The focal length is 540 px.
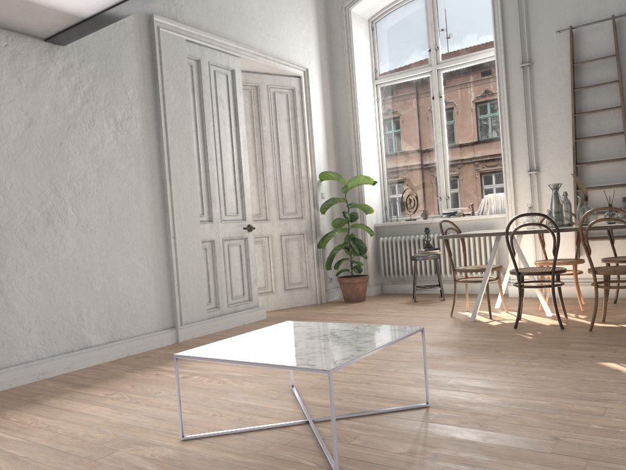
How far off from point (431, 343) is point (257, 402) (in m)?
1.65

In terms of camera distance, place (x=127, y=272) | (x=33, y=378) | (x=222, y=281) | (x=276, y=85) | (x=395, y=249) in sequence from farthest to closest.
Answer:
(x=395, y=249) > (x=276, y=85) > (x=222, y=281) > (x=127, y=272) > (x=33, y=378)

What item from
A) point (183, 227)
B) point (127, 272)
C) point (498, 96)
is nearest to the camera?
point (127, 272)

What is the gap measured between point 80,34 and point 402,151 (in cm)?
445

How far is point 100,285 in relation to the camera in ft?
14.0

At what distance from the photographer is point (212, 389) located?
3.26 meters

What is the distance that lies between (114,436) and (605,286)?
136 inches

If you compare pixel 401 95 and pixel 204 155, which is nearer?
pixel 204 155

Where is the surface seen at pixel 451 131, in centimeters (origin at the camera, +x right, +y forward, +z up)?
(176, 689, 138)

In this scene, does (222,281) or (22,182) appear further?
(222,281)

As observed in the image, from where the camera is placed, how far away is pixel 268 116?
6.44 meters

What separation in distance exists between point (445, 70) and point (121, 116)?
13.7ft

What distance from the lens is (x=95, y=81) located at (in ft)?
14.2

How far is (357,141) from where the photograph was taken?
7.08 metres

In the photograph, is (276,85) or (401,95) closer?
(276,85)

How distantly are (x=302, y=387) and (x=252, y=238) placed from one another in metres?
2.87

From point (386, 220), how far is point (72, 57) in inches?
177

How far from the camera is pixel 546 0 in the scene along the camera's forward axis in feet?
18.7

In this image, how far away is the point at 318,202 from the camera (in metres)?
6.76

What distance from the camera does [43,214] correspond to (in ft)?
12.9

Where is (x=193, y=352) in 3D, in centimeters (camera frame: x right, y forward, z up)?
(-54, 245, -51)

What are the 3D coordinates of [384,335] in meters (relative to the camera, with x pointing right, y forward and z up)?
(0.33, 2.51, -0.44)

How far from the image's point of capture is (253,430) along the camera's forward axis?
2518 millimetres
